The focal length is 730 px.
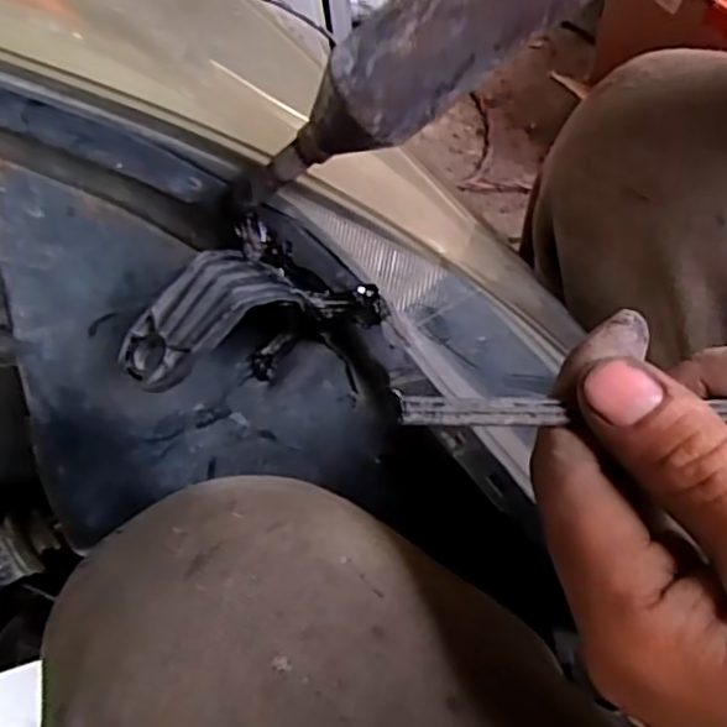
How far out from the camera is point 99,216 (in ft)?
0.876

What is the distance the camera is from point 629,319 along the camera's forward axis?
0.599 feet

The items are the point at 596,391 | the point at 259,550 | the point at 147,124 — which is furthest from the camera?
the point at 147,124

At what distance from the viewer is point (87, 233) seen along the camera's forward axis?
0.268 metres

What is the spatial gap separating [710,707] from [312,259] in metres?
0.168

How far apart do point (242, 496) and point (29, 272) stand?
13.0cm

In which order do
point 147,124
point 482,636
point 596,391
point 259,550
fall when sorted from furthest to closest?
point 147,124 > point 482,636 > point 259,550 > point 596,391

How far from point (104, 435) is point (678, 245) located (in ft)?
0.702

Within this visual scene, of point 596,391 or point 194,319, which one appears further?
point 194,319

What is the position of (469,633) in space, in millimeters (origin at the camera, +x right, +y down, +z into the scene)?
(30, 78, 211)

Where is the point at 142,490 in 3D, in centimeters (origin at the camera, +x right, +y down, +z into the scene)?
(-8.0, 4.6, 26.5)

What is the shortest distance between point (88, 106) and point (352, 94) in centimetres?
11.5

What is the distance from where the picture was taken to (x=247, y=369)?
0.849 ft

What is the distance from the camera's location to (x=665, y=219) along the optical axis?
254 mm

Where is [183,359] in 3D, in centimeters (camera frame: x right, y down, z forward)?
(-5.3, -0.1, 21.5)

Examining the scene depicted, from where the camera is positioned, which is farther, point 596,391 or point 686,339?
point 686,339

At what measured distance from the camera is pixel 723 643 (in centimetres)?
14.5

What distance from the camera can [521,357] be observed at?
25.6cm

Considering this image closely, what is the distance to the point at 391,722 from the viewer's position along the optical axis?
0.176m

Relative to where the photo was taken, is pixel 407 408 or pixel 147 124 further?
pixel 147 124

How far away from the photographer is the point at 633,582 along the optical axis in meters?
0.155

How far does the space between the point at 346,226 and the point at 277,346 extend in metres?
0.048
